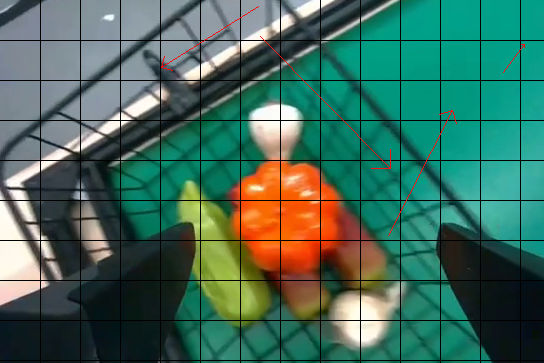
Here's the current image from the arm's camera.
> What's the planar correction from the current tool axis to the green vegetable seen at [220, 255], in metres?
left 0.07 m; down 0.09 m
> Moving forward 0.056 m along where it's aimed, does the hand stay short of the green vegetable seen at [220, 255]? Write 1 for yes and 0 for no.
1
